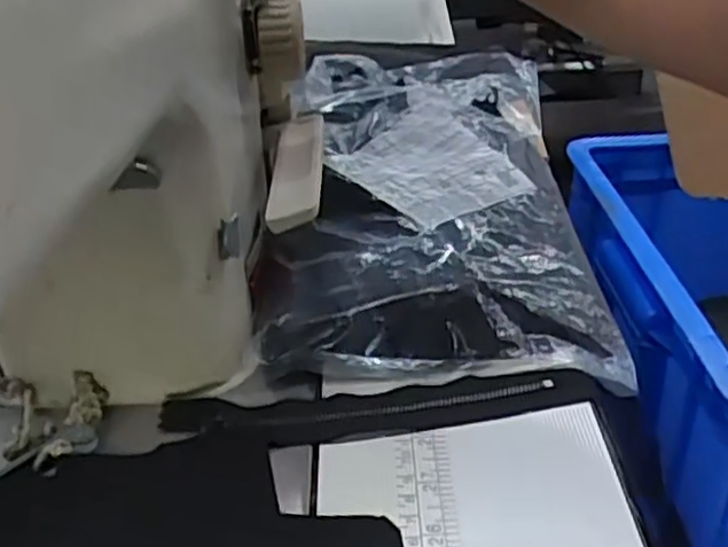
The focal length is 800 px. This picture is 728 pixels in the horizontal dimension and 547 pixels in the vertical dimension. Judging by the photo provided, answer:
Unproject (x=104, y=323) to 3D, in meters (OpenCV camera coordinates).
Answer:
(-0.109, 0.021, 0.338)

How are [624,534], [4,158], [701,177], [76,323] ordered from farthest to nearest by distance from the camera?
[701,177]
[4,158]
[76,323]
[624,534]

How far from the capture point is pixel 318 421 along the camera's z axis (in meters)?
0.342

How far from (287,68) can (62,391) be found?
6.93 inches

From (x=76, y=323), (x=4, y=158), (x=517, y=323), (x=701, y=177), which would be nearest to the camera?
(x=76, y=323)

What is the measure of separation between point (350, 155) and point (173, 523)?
9.48 inches

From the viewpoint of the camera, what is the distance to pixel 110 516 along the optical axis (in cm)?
30.3

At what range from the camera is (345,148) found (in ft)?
1.569

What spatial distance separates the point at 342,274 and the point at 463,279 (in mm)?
57

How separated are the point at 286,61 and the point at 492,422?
0.185 metres

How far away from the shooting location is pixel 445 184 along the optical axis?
1.442ft

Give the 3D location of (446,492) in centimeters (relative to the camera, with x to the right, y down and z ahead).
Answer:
(3.2, 8.5, 31.2)

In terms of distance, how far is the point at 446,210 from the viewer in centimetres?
41.4

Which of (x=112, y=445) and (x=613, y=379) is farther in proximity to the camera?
(x=613, y=379)

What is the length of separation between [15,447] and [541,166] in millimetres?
325

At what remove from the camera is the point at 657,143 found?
2.329 ft

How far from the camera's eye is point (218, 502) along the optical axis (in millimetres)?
309

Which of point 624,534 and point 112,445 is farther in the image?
point 112,445

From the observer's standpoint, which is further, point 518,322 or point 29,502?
point 518,322

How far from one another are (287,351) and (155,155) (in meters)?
0.112

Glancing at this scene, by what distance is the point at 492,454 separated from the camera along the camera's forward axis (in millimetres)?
332

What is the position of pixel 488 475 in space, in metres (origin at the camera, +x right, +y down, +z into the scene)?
(0.050, 0.081, 0.320)

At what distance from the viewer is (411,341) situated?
0.367 m
